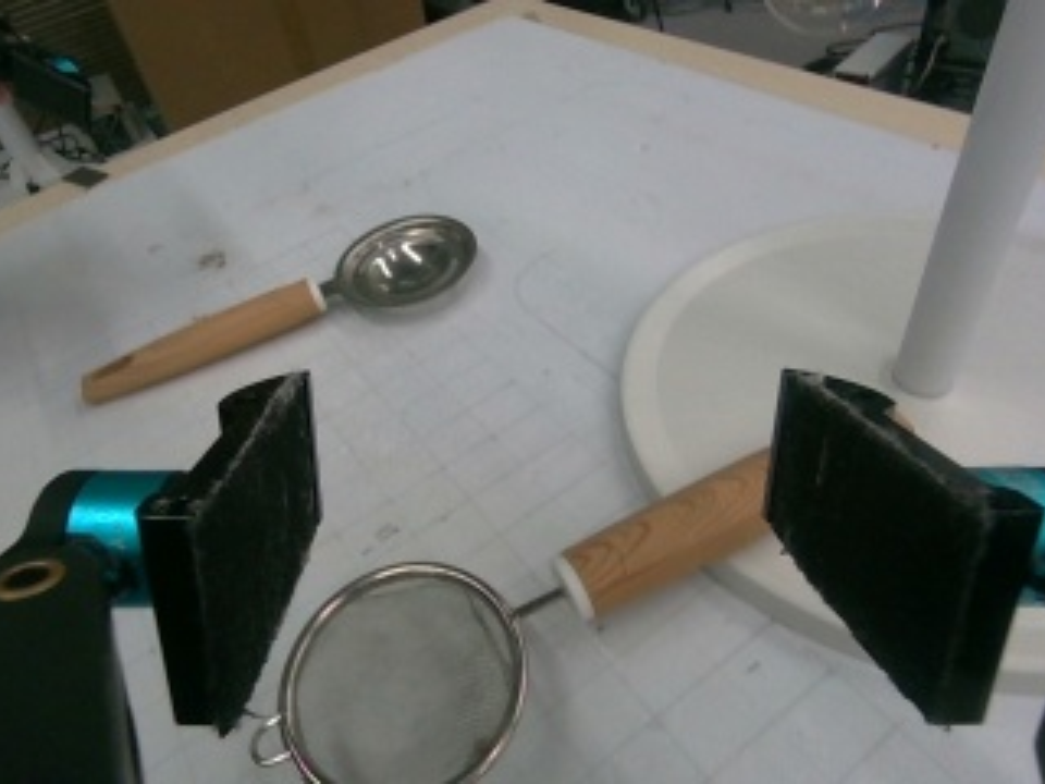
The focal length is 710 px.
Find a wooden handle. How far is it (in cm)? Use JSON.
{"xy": [269, 315], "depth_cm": 34.1}
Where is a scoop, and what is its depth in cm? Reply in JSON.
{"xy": [406, 262], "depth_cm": 35.9}
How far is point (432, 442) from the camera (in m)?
0.28
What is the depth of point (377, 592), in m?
0.22
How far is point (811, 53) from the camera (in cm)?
189.1
